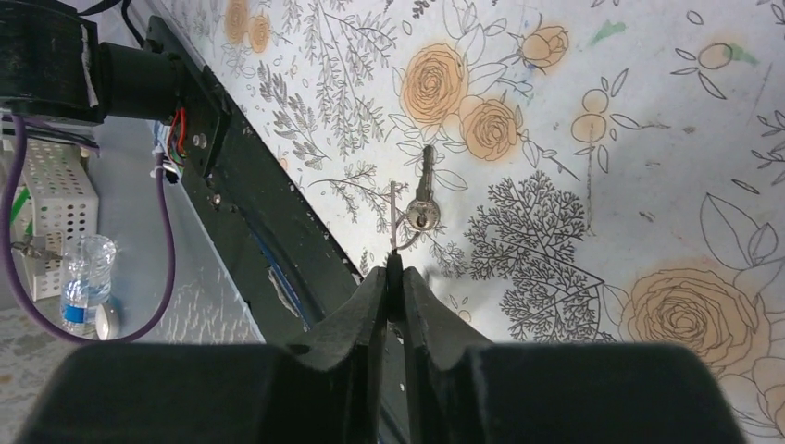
[request] Determine the axial distance between the fingertips and the key at <423, 213>.
1) 0.085 meters 2) 0.057 meters
[reply] 2
[request] can u tell if the key at <423, 213> is left or right of gripper
1) right 2) left
[reply] 1
